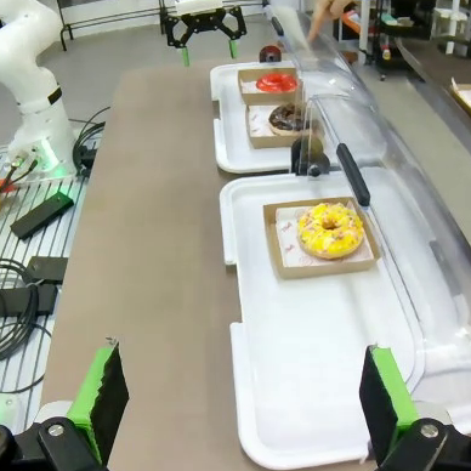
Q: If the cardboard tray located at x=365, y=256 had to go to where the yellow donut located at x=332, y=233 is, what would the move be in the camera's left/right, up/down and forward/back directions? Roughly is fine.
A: Left 0.04m / up 0.03m / forward 0.02m
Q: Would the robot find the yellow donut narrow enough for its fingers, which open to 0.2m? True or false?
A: True
